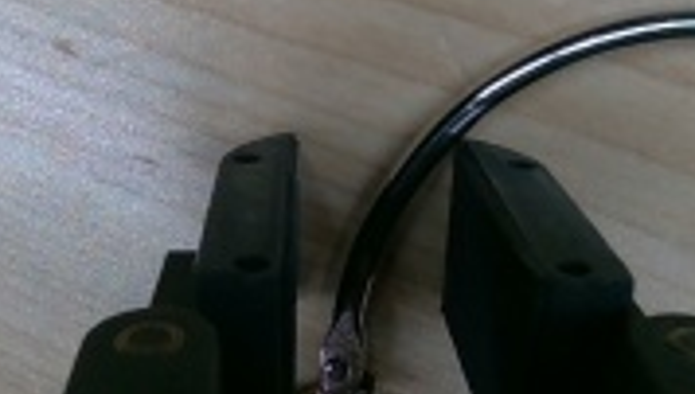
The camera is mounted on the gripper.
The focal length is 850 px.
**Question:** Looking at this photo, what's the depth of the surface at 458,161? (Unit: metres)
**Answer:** 0.103 metres

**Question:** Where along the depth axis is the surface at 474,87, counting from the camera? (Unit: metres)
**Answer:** 0.104 metres

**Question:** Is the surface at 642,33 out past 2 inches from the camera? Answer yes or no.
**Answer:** Yes

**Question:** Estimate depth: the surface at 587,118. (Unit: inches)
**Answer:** 4.2 inches

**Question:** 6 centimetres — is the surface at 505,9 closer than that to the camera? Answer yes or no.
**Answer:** No

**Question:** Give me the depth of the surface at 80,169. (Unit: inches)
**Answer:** 4.2 inches

